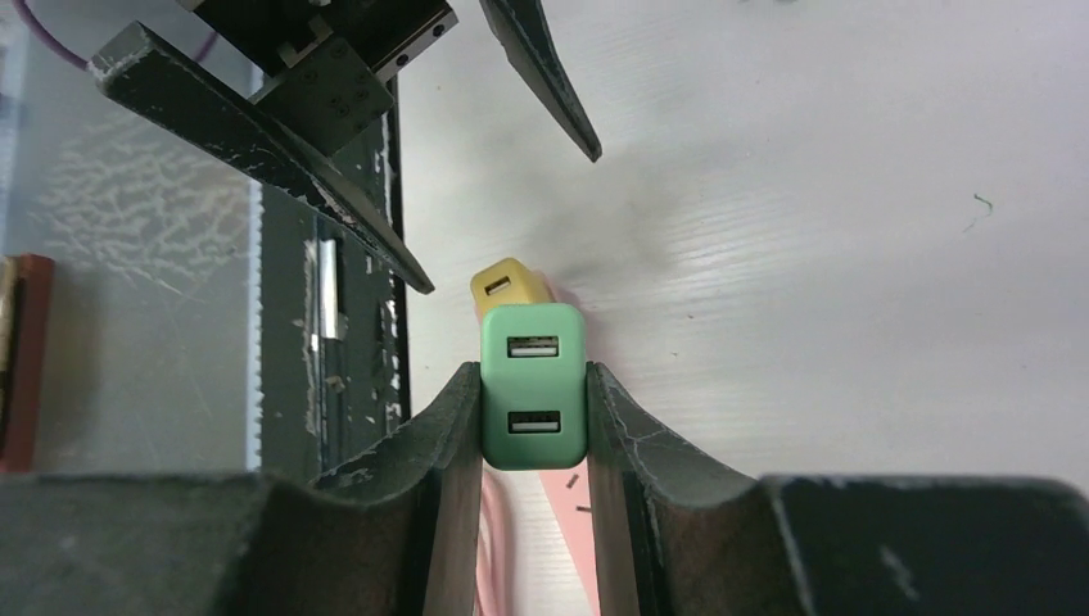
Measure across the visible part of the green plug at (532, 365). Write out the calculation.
Physical size ≈ 3.9 cm
Opposite edges: (531, 304), (535, 469)
Size in the image = √((535 - 531)² + (469 - 304)²) = 165 px
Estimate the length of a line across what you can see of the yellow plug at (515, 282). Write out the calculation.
Physical size ≈ 3.3 cm
Opposite edges: (473, 293), (541, 277)
Size in the image = √((541 - 473)² + (293 - 277)²) = 70 px
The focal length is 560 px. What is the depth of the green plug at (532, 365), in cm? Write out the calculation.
Depth = focal length · physical size / size in the image = 560 · 3.9 / 165 = 13.2 cm
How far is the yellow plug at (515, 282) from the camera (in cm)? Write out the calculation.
Depth = focal length · physical size / size in the image = 560 · 3.3 / 70 = 26.4 cm
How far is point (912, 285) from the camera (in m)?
0.249
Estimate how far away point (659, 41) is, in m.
0.318
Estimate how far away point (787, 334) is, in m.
0.265
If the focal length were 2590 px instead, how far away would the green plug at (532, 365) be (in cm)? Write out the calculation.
Depth = focal length · physical size / size in the image = 2590 · 3.9 / 165 = 61.2 cm
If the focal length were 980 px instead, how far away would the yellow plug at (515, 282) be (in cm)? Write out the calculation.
Depth = focal length · physical size / size in the image = 980 · 3.3 / 70 = 46.2 cm
